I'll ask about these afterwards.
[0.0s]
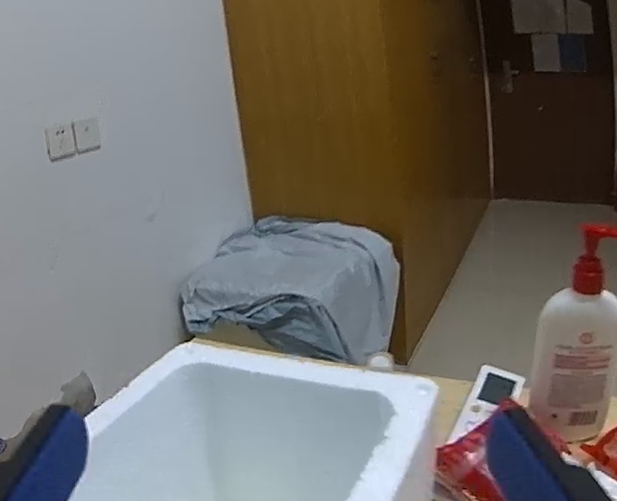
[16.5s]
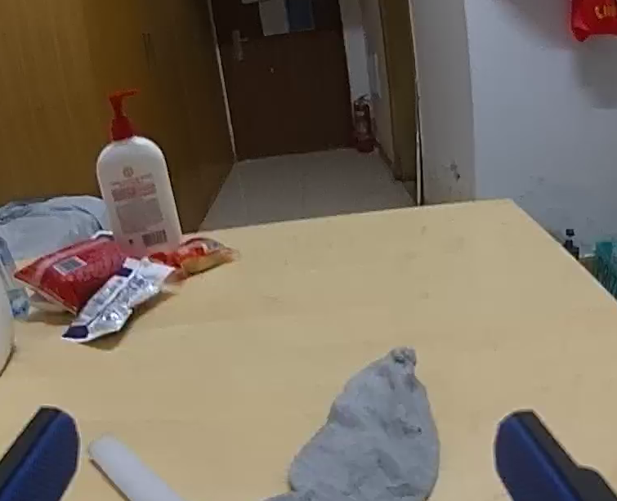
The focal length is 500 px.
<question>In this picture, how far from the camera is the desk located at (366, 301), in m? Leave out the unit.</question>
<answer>0.44</answer>
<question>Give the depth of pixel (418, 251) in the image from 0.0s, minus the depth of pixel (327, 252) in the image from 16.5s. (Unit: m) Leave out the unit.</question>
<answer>1.41</answer>
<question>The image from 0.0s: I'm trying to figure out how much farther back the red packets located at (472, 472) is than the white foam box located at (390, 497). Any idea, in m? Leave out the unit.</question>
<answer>0.14</answer>
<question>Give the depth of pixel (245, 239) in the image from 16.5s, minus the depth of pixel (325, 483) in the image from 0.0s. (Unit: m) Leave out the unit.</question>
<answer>0.31</answer>
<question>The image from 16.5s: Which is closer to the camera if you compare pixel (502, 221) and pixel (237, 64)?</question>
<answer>pixel (502, 221)</answer>
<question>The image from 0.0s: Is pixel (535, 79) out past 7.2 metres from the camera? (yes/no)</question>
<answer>No</answer>
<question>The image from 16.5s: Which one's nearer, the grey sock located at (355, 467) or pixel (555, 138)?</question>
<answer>grey sock located at (355, 467)</answer>
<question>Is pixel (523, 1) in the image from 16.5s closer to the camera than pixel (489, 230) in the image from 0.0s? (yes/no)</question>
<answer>Yes</answer>
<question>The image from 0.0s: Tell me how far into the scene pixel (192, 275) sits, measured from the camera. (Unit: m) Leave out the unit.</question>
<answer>1.64</answer>
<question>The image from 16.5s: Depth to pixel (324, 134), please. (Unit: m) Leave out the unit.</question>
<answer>4.24</answer>
